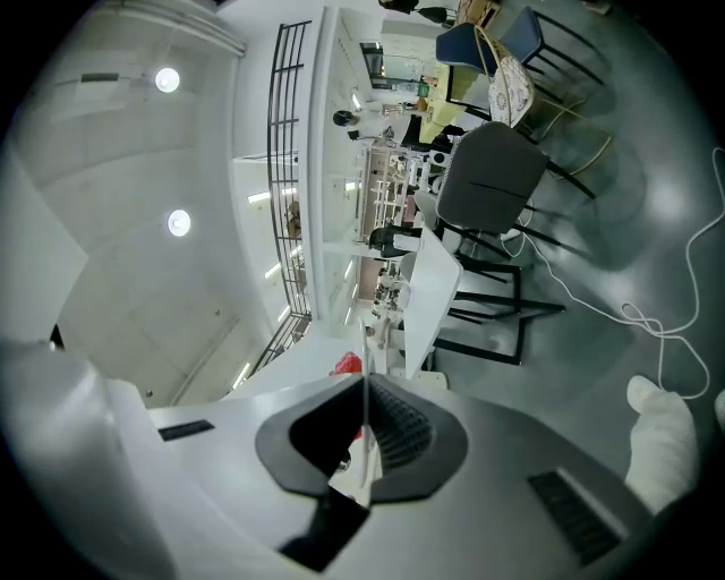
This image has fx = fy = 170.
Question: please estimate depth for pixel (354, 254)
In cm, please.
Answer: 368.0 centimeters

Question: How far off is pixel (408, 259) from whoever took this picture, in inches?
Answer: 63.2 inches

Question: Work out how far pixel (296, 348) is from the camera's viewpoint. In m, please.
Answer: 2.607 meters

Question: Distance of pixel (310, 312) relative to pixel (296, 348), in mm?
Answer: 2400 millimeters

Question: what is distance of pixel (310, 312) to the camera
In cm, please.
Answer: 493.2 centimeters

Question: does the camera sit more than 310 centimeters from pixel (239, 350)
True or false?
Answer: true

